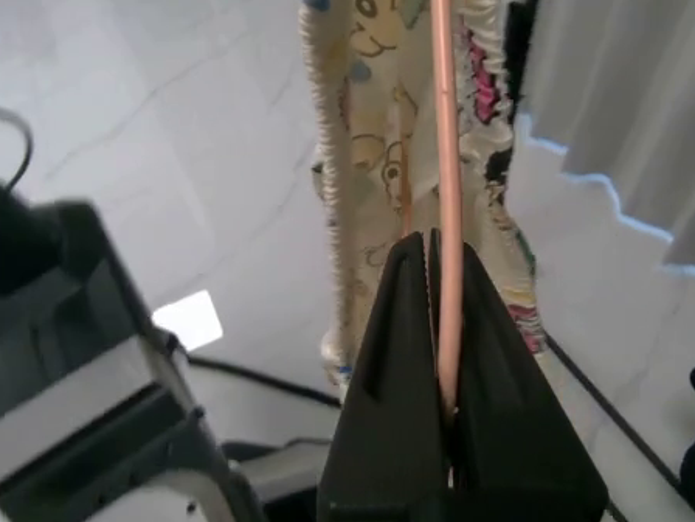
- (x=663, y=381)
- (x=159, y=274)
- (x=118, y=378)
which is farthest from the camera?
(x=159, y=274)

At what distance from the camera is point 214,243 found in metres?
1.479

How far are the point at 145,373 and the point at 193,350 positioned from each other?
0.888 m

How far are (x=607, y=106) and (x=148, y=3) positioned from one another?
208.4cm

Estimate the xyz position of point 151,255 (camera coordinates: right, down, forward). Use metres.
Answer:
(-0.555, -0.016, 1.474)

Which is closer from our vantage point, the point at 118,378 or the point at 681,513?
the point at 118,378

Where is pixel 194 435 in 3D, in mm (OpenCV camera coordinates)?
(-125, 143, 422)

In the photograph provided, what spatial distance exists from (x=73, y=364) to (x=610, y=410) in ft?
3.487

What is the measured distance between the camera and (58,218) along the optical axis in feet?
1.712

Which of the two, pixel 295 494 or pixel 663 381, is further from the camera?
pixel 663 381

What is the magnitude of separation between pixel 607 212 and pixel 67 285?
1.351 m

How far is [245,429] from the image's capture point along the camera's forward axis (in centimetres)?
113.5

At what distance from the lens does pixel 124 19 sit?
230.9cm

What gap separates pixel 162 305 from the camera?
53.91 inches

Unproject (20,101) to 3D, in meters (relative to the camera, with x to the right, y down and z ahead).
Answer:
(-1.244, -0.609, 2.003)

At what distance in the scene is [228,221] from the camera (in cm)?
152.5

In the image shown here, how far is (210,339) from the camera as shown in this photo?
1.289 metres

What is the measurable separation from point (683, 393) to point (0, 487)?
4.021 feet

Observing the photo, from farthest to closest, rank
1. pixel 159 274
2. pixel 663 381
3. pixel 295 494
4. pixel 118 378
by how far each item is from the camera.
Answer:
pixel 159 274
pixel 663 381
pixel 295 494
pixel 118 378

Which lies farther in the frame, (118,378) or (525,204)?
(525,204)

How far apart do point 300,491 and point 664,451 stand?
0.773 m

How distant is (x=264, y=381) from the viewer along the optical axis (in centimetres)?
120.3

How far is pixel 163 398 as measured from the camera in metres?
0.425
